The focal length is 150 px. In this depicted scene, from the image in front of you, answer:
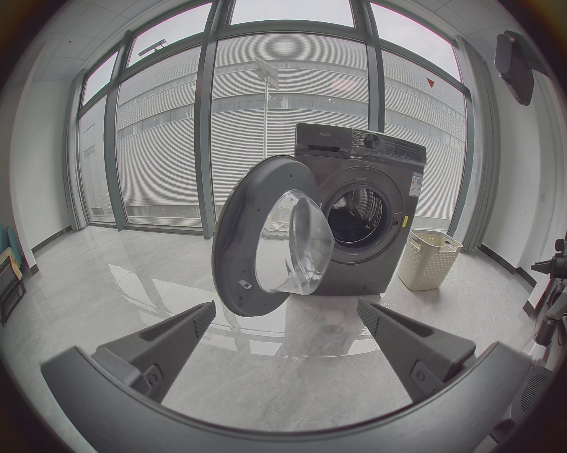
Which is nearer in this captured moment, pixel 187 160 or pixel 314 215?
pixel 314 215

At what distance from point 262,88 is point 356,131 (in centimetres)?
105.8

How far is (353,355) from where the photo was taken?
48.1 centimetres

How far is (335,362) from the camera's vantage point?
0.464 m

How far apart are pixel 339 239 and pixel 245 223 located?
0.615 metres

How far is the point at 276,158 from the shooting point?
12.65 inches

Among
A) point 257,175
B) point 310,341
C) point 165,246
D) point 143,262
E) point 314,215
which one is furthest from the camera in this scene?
point 165,246

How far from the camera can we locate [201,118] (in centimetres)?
101.0

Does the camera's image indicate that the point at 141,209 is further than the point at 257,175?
Yes

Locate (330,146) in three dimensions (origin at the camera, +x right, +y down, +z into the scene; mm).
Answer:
(176, -293, 511)

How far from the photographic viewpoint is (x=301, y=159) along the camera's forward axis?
0.549 m

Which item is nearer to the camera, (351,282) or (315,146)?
(315,146)

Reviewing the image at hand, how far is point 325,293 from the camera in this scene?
80.0cm

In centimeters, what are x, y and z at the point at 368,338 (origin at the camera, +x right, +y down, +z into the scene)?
(39.4, 51.5, 54.6)

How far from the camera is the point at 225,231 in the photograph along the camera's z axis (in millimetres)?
254

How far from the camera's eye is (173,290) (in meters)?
0.764

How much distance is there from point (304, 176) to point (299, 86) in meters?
1.189

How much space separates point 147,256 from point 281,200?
4.605 ft

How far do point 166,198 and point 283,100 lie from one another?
1519 mm

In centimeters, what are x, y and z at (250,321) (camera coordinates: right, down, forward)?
(-15.2, 45.4, 65.1)

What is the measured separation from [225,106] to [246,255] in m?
1.435

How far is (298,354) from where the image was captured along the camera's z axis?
1.663 ft

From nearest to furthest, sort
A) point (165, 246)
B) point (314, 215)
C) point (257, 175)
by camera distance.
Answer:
point (257, 175) < point (314, 215) < point (165, 246)
